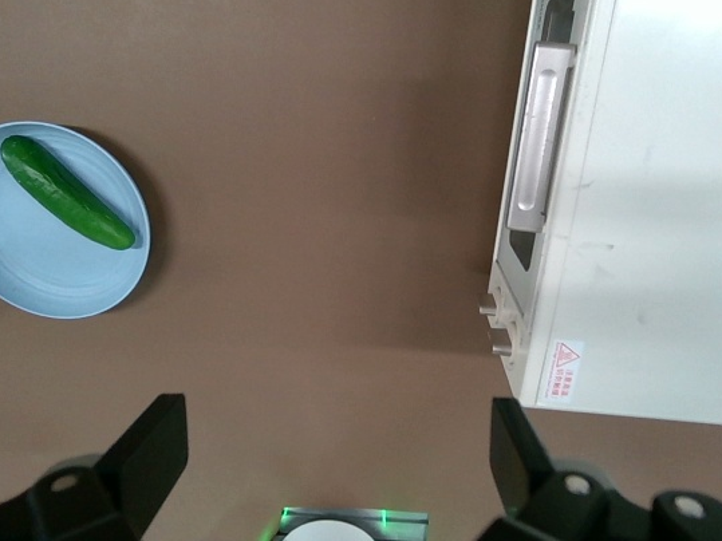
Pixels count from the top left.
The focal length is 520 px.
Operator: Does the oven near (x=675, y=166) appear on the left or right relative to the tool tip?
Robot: Right
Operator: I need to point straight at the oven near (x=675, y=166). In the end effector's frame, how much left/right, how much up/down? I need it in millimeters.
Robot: Right by 207 millimeters; up by 64 millimeters
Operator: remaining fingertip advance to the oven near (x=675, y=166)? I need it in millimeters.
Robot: 201 millimeters
